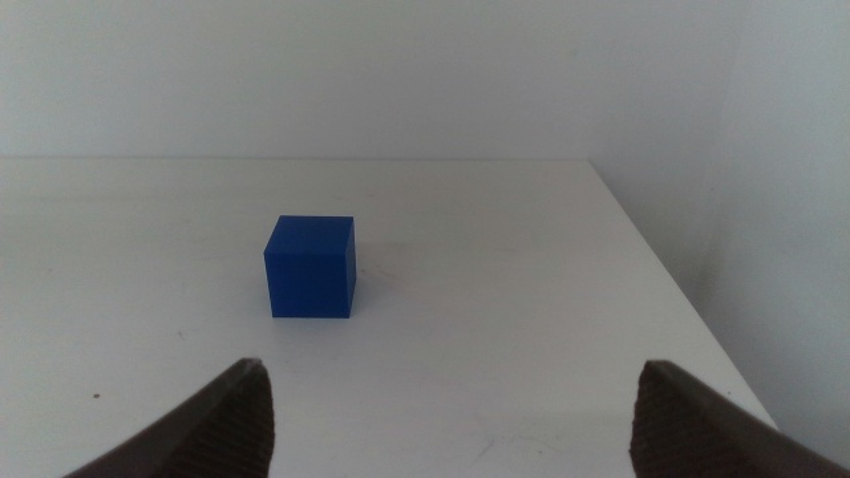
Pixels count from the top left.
how far is the blue cube in front of gripper along the direction its pointing
Answer in a sentence. Ignoring sideways offset, the blue cube is ahead of the fingertips along the approach axis by 25.4 cm.
so is the blue cube left of the tool tip or what
Answer yes or no. Yes.
